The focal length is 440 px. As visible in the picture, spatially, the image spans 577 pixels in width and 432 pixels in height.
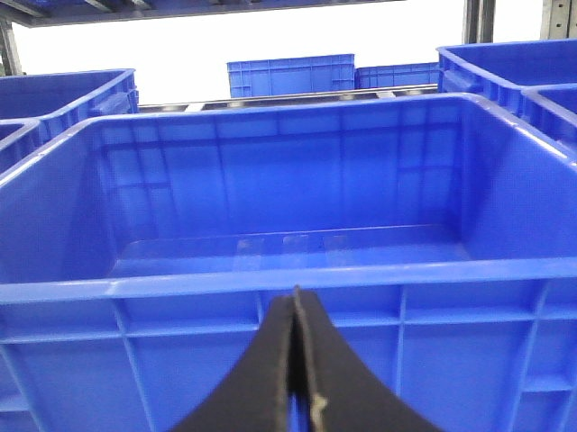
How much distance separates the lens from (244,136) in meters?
0.486

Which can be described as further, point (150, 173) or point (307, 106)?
point (150, 173)

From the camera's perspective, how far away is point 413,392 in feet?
0.776

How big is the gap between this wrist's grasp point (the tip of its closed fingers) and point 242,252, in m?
0.397

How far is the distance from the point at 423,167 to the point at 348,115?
107mm

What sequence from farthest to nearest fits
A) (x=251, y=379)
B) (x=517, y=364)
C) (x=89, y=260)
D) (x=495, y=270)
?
1. (x=89, y=260)
2. (x=517, y=364)
3. (x=495, y=270)
4. (x=251, y=379)

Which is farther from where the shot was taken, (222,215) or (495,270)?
(222,215)

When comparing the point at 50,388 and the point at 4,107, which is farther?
the point at 4,107

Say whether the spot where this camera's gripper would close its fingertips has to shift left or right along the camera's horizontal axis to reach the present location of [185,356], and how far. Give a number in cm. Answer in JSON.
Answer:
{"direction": "left", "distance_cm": 5.5}

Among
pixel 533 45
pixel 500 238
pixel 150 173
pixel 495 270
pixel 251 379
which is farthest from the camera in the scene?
pixel 533 45

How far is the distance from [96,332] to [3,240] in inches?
6.42

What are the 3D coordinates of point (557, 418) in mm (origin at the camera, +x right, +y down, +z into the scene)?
(147, 118, 246)

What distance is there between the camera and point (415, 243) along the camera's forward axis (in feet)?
1.658

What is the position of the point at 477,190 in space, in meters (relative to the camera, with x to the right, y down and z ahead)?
(0.187, -0.016, 0.448)

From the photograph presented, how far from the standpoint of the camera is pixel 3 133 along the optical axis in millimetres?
485

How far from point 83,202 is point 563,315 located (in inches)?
16.45

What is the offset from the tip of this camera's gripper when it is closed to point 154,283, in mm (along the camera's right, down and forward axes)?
(-65, 4, 90)

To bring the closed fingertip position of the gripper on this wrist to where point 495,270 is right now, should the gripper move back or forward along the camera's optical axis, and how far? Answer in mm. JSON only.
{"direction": "forward", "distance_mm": 83}

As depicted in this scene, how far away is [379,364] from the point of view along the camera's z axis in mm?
227

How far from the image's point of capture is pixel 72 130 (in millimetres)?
451

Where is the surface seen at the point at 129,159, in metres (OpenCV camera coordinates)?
(-0.183, -0.053, 0.500)

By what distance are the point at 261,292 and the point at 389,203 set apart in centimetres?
34.6

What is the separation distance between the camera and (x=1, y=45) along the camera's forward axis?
2102 mm

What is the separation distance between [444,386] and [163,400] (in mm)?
150

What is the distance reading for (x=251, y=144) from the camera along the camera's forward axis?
49.1 centimetres

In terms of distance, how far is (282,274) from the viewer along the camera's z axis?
8.12 inches

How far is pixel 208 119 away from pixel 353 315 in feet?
1.072
